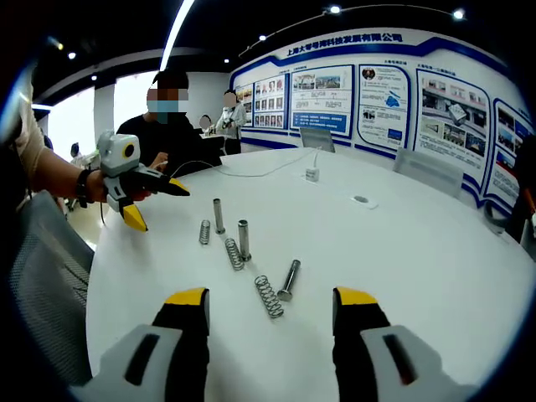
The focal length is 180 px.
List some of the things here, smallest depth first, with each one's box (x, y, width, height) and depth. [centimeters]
1. metal pin: [277, 260, 24, 42], 17.1 cm
2. metal spring: [255, 276, 29, 42], 17.5 cm
3. metal pin: [238, 219, 13, 42], 20.6 cm
4. metal spring: [224, 238, 20, 33], 22.5 cm
5. metal spring: [199, 219, 11, 26], 27.2 cm
6. metal pin: [214, 198, 11, 36], 28.1 cm
7. white power adapter: [306, 152, 13, 31], 50.9 cm
8. gray mesh chair: [300, 127, 35, 26], 156.8 cm

